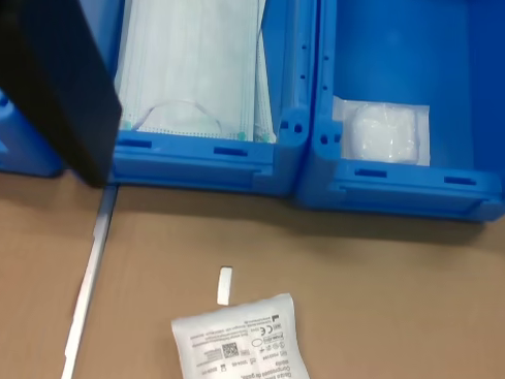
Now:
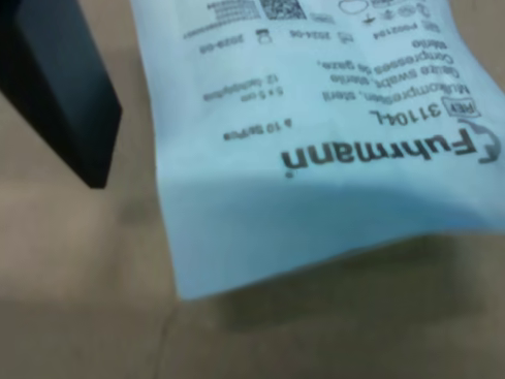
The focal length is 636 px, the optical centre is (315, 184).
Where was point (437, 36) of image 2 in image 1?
[285, 358]
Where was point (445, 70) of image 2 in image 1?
[286, 374]
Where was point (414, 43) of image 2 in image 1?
[276, 363]
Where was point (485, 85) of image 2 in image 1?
[301, 377]
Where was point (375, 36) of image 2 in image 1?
[263, 358]
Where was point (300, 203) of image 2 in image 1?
out of view
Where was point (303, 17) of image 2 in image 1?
[237, 354]
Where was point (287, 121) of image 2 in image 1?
out of view
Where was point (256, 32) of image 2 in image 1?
[220, 366]
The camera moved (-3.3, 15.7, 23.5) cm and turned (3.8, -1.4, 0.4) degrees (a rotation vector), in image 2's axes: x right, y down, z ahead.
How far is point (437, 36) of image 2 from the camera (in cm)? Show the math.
Same point in image 1: (285, 358)
Lens distortion: small
With the camera's turn undone = (285, 358) rotated by (-3.8, 1.4, -0.4) degrees = (301, 404)
Shift in y = 404 - 36 = 368 px
Pixels from centre = 404 - 184 = 220 px
Depth = (focal length * move down - pixels from centre * move ahead) / shift = (636 * 15.7 - 220 * 23.5) / 368 = (9985.2 - 5170) / 368 = 4815.2 / 368 = 13.1 cm
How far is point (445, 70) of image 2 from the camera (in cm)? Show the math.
Same point in image 1: (286, 374)
Lens distortion: small
With the camera's turn undone = (286, 374) rotated by (-3.8, 1.4, -0.4) degrees = (303, 421)
Shift in y = 421 - 70 = 351 px
Pixels from centre = 421 - 184 = 237 px
Depth = (focal length * move down - pixels from centre * move ahead) / shift = (636 * 15.7 - 237 * 23.5) / 351 = (9985.2 - 5569.5) / 351 = 4415.7 / 351 = 12.6 cm
